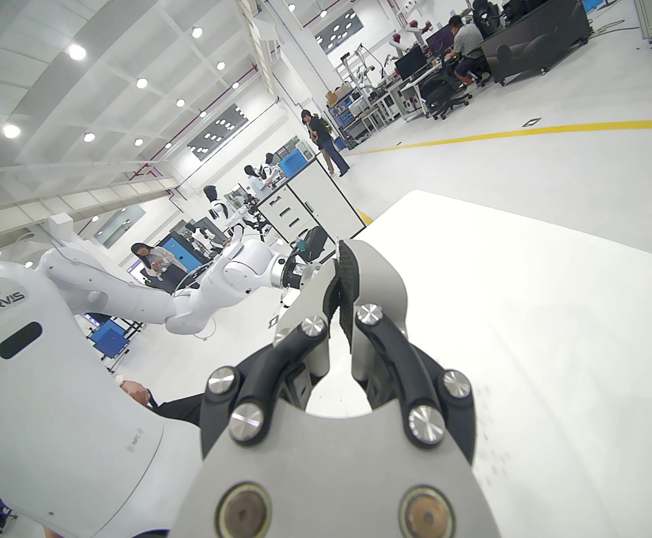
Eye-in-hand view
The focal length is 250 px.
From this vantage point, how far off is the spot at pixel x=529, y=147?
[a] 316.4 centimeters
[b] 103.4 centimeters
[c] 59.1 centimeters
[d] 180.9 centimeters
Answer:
[d] 180.9 centimeters
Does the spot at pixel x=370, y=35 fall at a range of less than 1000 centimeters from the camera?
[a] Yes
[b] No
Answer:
[a] Yes
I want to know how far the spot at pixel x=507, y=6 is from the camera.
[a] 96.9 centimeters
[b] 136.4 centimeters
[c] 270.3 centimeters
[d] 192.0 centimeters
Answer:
[c] 270.3 centimeters
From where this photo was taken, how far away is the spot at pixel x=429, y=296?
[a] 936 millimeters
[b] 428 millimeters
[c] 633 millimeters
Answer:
[b] 428 millimeters
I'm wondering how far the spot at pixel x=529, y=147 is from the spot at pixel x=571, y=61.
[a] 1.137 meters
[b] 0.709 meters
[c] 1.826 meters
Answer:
[c] 1.826 meters
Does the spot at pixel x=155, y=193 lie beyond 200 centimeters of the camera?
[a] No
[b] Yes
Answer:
[b] Yes
